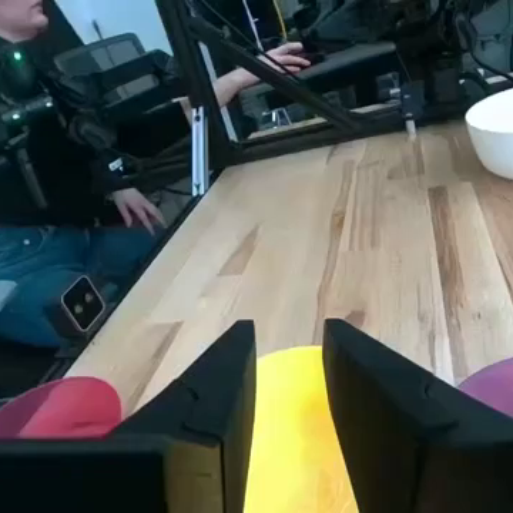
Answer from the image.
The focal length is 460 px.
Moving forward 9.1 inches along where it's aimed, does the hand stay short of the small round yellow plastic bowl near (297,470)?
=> no
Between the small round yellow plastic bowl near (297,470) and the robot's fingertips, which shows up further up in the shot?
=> In the shot, the robot's fingertips appear further up.
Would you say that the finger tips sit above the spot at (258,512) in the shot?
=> Yes.
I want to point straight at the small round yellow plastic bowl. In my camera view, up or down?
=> Shift down, then it points at the small round yellow plastic bowl.
